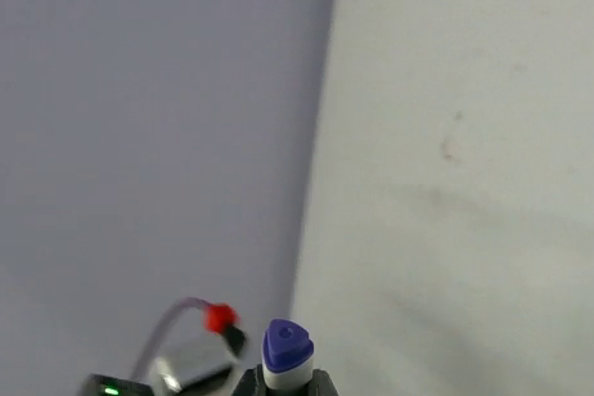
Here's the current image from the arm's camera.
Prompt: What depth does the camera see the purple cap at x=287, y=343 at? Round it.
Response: Seen from the camera, the purple cap at x=287, y=343 lies at a depth of 12cm.

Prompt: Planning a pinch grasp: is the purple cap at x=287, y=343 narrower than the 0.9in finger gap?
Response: yep

